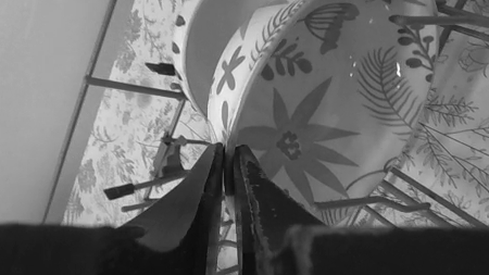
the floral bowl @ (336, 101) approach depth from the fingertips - 46 mm
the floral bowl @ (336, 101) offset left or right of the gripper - right: 51 mm
